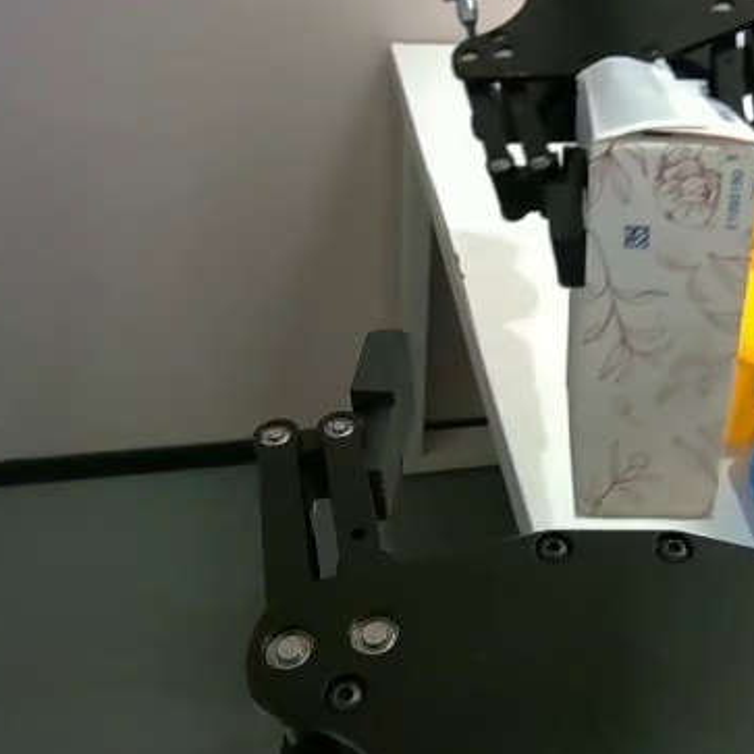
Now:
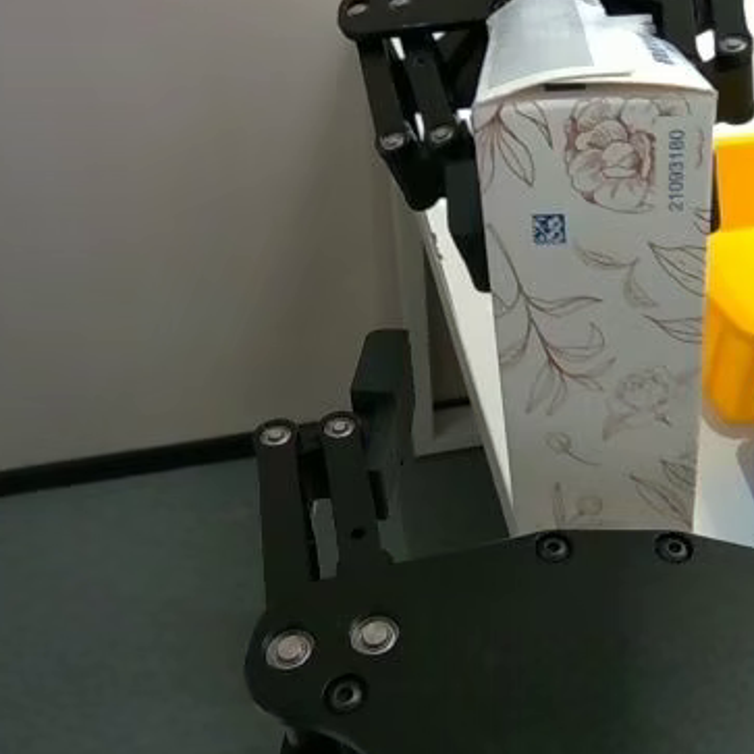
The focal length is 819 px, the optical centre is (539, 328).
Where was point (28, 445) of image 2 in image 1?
[25, 438]
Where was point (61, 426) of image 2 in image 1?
[60, 421]
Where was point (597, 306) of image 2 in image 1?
[665, 299]
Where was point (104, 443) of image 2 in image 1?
[101, 441]
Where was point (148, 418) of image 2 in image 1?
[146, 419]
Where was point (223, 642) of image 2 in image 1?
[205, 643]
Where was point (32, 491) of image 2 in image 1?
[22, 484]
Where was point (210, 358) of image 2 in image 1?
[214, 364]
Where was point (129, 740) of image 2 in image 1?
[107, 734]
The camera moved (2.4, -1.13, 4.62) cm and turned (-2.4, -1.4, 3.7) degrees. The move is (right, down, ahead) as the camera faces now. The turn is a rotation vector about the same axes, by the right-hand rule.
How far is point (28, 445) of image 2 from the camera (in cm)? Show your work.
Match in image 1: (25, 438)
Lens distortion: too large to triangulate
Depth ≈ 118.6 cm
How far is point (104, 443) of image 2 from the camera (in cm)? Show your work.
Match in image 1: (101, 441)
Lens distortion: small
Corrected for the turn = (101, 441) rotated by (2.4, 1.4, -3.7) degrees = (136, 432)
Parallax in x = 136 - 104 = 32 px
Pixels from centre = 136 - 539 = -403 px
Depth = (focal length × move right - pixels from centre × move ahead) / parallax = (819 × 2.4 - (-403) × 4.62) / 32 = (1965.6 - (-1861.86)) / 32 = 3827.46 / 32 = 119.6 cm
